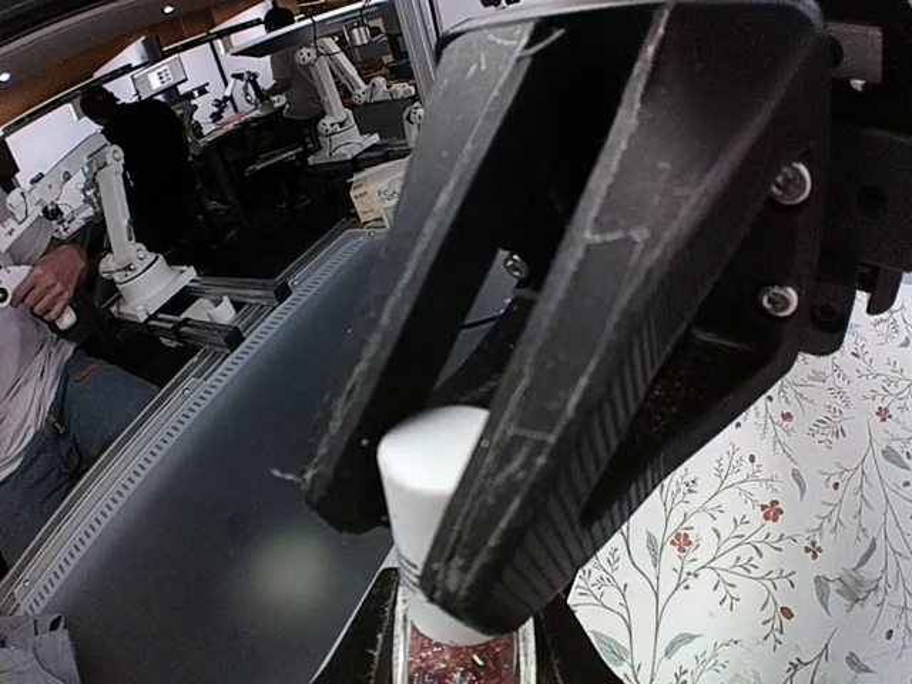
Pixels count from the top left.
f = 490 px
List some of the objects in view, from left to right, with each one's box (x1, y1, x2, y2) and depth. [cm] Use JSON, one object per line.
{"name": "cardboard box", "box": [351, 158, 409, 228], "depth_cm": 82.7}
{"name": "floral tablecloth", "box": [570, 284, 912, 684], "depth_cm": 27.0}

